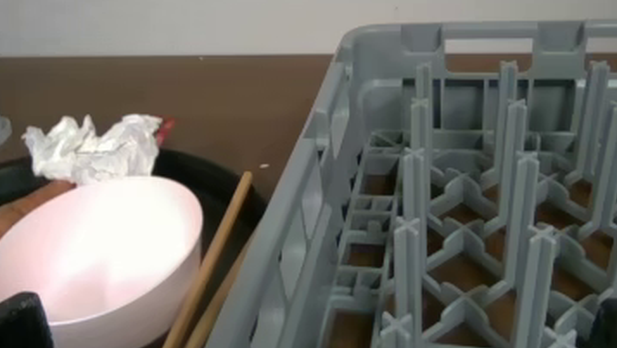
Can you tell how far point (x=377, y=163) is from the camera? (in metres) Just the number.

0.418

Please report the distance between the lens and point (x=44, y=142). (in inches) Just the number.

17.4

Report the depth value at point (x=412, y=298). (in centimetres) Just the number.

25.3

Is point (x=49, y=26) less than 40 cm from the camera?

no

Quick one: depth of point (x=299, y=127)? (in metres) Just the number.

0.507

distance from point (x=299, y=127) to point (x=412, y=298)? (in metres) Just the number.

0.277

